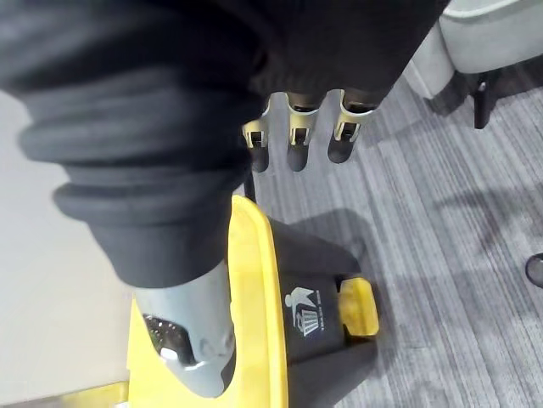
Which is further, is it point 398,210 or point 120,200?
point 398,210

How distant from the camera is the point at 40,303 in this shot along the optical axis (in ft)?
1.256

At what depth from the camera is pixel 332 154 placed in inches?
6.47

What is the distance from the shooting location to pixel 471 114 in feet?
1.799

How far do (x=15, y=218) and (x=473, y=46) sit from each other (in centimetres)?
69.9

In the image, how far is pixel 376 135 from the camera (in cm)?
67.6

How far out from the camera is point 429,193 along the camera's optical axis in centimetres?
56.6

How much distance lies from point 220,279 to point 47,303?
46.8cm

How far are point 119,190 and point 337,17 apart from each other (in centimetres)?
5.1

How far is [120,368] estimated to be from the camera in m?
0.425

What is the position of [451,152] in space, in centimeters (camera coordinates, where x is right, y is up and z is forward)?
(41.2, 13.3, 55.7)

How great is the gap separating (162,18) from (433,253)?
633 millimetres

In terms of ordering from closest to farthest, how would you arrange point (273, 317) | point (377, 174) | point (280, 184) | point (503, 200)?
point (273, 317), point (503, 200), point (377, 174), point (280, 184)

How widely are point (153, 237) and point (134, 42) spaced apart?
0.033 meters

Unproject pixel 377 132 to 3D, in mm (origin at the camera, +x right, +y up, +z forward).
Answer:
(302, 215, 674)

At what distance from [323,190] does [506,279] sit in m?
0.430

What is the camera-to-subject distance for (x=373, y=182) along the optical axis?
0.653m

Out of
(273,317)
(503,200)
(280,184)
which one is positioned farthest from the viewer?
(280,184)

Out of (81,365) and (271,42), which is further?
(81,365)

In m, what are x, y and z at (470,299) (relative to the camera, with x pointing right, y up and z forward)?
(0.393, -0.163, 0.483)

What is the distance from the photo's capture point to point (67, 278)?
418mm

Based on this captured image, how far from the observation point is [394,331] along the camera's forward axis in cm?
54.5

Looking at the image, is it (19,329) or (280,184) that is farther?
(280,184)
